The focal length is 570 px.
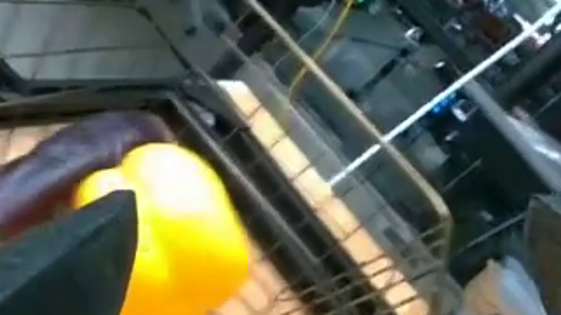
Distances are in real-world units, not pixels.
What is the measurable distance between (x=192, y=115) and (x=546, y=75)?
24.88 inches

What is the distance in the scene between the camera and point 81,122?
0.952ft

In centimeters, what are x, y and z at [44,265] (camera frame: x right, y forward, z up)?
(-3.3, 7.8, -1.5)

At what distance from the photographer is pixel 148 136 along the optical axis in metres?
0.314

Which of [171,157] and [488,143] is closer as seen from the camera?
[171,157]

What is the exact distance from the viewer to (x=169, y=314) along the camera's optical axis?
0.232 metres

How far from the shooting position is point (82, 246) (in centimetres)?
8.8

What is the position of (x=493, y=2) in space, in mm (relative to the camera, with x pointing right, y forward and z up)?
(1143, 3005, 834)

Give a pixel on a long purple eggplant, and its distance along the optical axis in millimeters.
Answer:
[53,183], 248 millimeters

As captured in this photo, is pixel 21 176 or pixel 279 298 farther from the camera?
pixel 279 298

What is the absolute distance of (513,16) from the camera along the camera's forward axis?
2.988m

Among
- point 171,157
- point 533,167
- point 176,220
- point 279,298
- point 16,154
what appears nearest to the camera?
point 176,220

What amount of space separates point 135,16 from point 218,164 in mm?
2056

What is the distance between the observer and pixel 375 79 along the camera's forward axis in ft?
10.786

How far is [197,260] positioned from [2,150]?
13.7 centimetres

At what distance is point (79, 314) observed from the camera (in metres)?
0.088

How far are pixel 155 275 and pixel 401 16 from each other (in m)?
3.151

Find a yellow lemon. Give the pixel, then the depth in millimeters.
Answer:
[175,234], 229 millimeters

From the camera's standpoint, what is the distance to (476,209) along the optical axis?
2.660 ft
